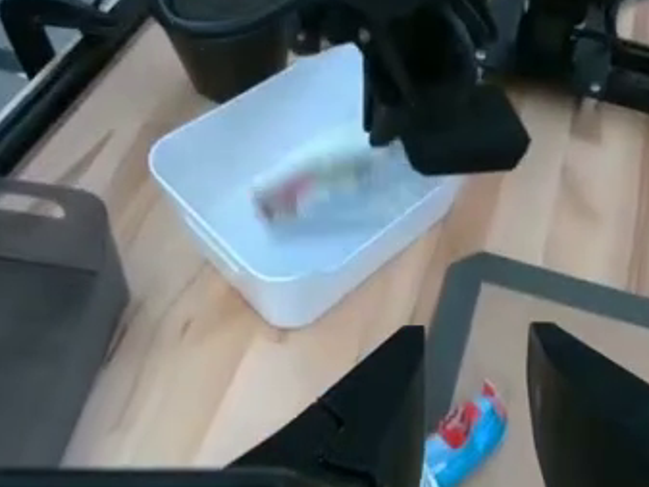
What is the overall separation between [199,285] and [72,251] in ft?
0.28

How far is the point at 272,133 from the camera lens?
48.3 cm

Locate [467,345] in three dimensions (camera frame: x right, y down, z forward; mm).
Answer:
(98, 70, 418)

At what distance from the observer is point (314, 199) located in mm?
478

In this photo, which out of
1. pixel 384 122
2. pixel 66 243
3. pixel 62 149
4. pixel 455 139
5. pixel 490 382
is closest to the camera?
pixel 455 139

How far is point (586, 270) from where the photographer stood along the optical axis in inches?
17.67

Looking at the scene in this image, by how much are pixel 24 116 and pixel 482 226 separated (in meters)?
0.36

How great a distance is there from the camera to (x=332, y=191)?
0.48 meters

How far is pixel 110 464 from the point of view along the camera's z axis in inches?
15.16

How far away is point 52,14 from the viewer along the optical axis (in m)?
0.57

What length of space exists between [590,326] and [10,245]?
1.334ft

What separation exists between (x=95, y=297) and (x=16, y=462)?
0.10 m

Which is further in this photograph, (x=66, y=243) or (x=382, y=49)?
(x=66, y=243)

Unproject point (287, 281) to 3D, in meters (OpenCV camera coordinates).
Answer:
(-0.019, 0.022, 0.365)

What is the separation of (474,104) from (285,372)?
21.4 cm

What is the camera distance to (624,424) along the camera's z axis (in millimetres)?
64

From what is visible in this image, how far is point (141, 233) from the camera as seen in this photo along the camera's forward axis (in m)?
0.48

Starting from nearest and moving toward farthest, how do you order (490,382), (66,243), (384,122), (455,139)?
(455,139), (384,122), (490,382), (66,243)

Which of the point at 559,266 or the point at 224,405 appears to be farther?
the point at 559,266

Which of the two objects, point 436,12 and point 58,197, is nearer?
point 436,12

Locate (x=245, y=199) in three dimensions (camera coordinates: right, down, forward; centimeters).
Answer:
(-5.8, -3.3, 48.9)

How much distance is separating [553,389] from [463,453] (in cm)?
29.8

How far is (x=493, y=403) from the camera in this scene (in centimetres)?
37.3
